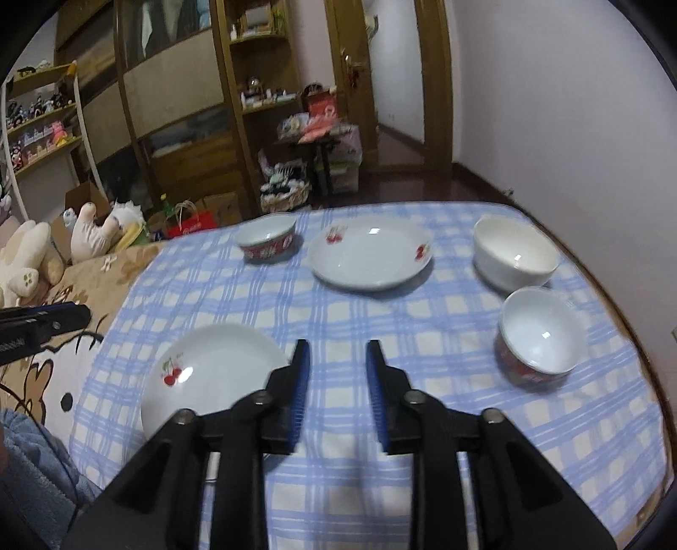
Of the spot at (258, 177) and the plain white bowl @ (514, 252), which one is farther from the camera?
[A] the spot at (258, 177) [B] the plain white bowl @ (514, 252)
A
Tell me the distance between the camera and the red-patterned bowl @ (268, 241).
[A] 39 centimeters [B] 19 centimeters
A
Of the two, the spot at (379, 91) and the spot at (193, 358), which one is farther back?
[A] the spot at (379, 91) [B] the spot at (193, 358)
A
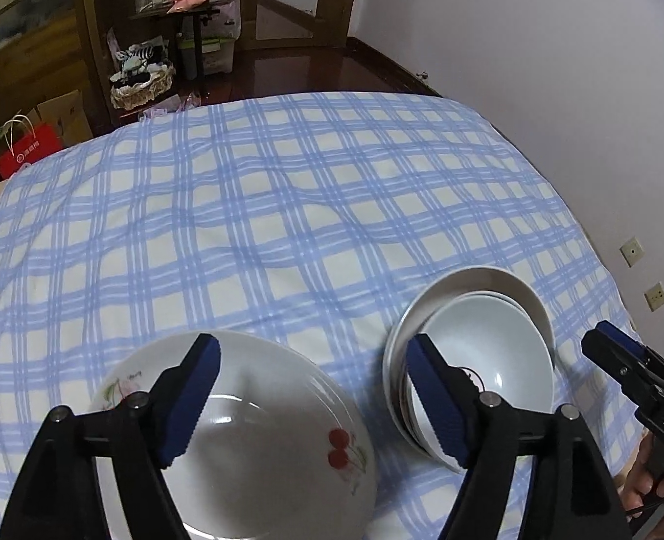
Of the spot at (447, 331) and the spot at (538, 124), which one is farther from the camera?
[A] the spot at (538, 124) [B] the spot at (447, 331)
A
Tell me the distance between the camera and the spot at (406, 172).
[A] 7 centimeters [B] 33 centimeters [C] 71 centimeters [D] 15 centimeters
B
Of the two, the spot at (304, 37) and the spot at (118, 162), which one is farther back?
[A] the spot at (118, 162) [B] the spot at (304, 37)
B
